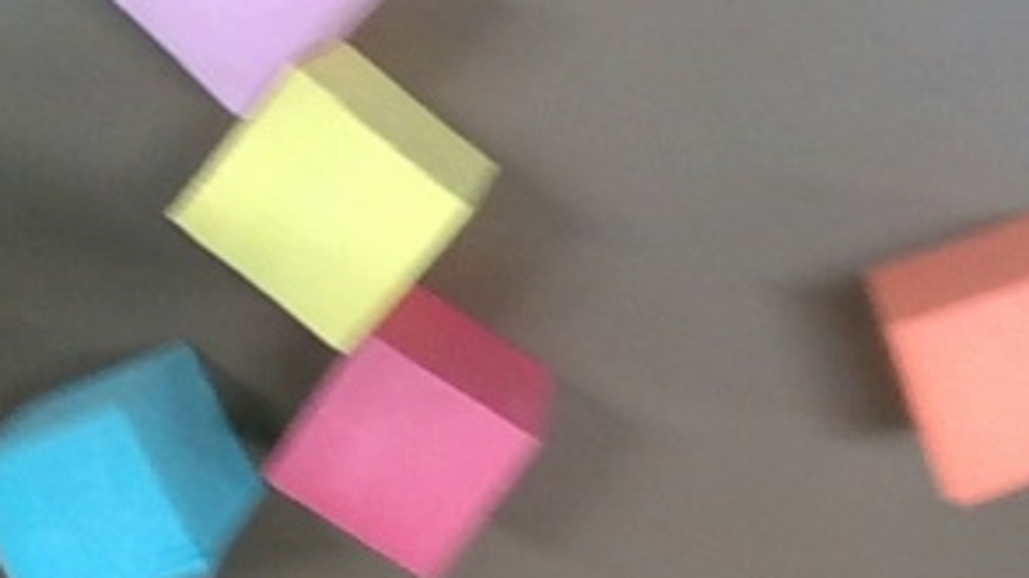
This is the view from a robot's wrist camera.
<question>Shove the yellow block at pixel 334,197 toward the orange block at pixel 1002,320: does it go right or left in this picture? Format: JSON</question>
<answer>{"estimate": "right"}</answer>
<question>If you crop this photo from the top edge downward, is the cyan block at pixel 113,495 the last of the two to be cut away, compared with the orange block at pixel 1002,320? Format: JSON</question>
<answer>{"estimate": "yes"}</answer>
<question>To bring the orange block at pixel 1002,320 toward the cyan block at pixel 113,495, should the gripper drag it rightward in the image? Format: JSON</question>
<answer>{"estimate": "no"}</answer>
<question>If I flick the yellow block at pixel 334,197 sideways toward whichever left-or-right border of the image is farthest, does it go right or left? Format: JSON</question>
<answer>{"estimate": "right"}</answer>
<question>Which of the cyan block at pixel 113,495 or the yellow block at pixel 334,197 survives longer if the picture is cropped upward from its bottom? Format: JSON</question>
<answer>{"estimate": "the yellow block"}</answer>
